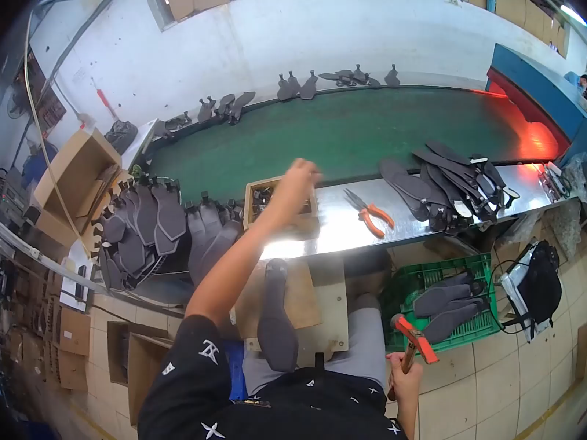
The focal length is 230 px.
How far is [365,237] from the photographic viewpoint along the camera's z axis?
0.528m

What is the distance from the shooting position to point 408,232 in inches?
20.11

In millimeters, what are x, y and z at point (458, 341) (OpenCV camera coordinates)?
(533, 393, 504)

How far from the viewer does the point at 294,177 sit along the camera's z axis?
442 mm

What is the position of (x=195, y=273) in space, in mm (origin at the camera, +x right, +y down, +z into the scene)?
(-245, 131, 513)

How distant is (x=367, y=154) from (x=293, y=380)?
26.39 inches

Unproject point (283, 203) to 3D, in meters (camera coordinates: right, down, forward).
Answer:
(-0.018, -0.031, 0.426)

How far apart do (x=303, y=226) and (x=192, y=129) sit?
0.853 metres

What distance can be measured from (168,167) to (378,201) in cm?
91.0

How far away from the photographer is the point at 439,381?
2.670ft

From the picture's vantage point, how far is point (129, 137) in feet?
3.374

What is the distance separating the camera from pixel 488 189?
20.05 inches

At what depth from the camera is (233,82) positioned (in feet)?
4.989

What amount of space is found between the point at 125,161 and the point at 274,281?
44.96 inches

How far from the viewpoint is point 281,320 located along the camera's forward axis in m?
0.431

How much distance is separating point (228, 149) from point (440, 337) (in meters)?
1.028

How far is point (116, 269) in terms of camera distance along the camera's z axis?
46.6 cm

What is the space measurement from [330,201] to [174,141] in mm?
915
